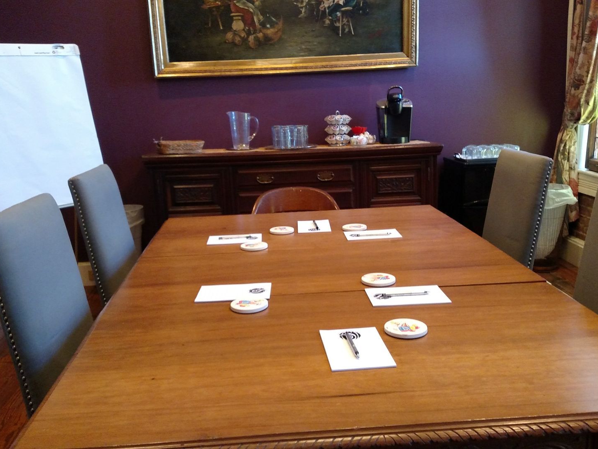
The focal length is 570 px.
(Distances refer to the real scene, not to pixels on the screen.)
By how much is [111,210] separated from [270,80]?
6.74 feet

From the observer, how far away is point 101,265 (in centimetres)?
194

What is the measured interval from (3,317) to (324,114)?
303cm

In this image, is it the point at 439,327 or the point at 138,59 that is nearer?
the point at 439,327

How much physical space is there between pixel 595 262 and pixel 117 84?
3265mm

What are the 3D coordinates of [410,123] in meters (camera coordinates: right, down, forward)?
(0.72, -0.65, 3.69)

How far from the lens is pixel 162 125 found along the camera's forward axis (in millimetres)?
3942

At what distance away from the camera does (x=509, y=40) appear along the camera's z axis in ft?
13.0

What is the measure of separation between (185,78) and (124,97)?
44cm

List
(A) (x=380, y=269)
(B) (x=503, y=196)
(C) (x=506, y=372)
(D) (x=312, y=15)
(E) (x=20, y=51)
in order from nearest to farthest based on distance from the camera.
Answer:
1. (C) (x=506, y=372)
2. (A) (x=380, y=269)
3. (B) (x=503, y=196)
4. (E) (x=20, y=51)
5. (D) (x=312, y=15)

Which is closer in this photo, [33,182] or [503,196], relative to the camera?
[503,196]

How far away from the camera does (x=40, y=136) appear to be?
3.23 m

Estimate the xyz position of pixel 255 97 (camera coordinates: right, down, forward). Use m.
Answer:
(-0.30, -0.88, 3.94)

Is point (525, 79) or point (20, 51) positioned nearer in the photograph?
point (20, 51)

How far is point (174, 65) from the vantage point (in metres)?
3.83

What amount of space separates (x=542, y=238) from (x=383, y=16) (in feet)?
5.91

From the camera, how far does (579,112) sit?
12.3ft

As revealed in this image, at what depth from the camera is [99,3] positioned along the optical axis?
3.78 metres

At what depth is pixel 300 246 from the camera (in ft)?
6.36

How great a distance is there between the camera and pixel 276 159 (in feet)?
11.5

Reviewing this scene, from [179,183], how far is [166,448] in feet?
9.19

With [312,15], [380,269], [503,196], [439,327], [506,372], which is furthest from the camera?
[312,15]

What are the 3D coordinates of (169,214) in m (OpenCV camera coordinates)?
(-0.80, -0.06, 3.55)
